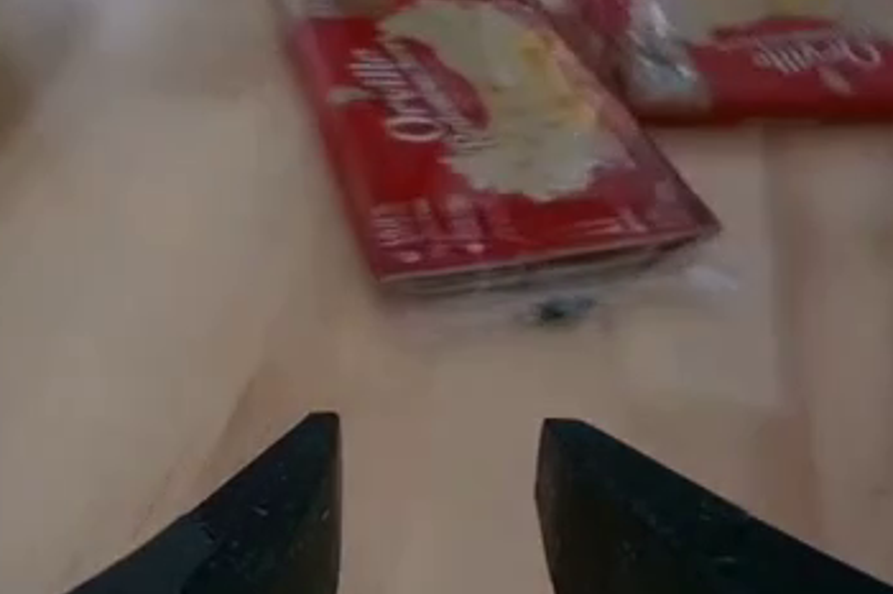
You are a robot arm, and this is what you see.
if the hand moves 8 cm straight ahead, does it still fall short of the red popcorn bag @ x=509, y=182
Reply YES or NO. YES.
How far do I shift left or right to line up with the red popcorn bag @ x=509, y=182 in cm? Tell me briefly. My estimate is 2.9 cm to the right.
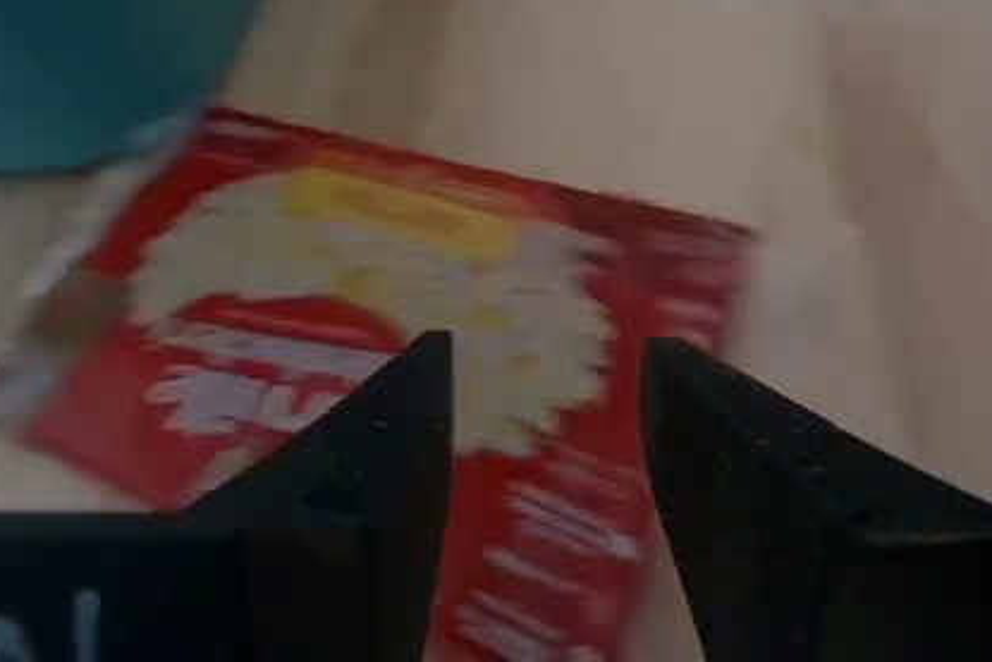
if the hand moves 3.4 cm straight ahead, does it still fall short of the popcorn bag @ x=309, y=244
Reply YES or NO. YES.
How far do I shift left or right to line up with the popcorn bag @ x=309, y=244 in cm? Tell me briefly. My estimate is 5.3 cm to the left.
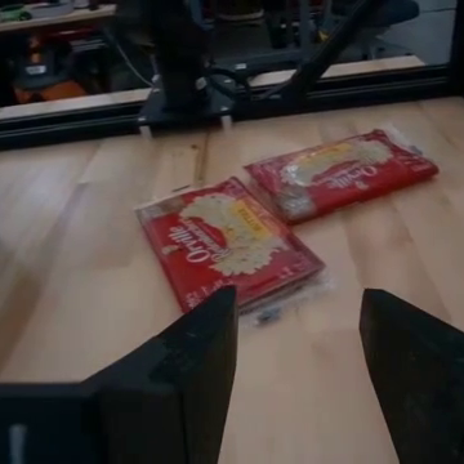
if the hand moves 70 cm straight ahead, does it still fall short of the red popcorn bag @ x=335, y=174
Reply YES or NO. NO.
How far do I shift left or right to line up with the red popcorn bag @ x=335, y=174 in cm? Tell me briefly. My estimate is 5.3 cm to the right.
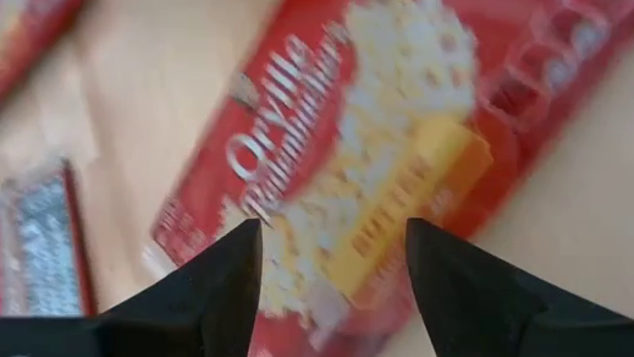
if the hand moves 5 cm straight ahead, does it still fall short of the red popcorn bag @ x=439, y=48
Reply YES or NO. NO.
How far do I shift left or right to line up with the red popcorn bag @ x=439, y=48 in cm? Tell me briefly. My estimate is 2.9 cm to the right.
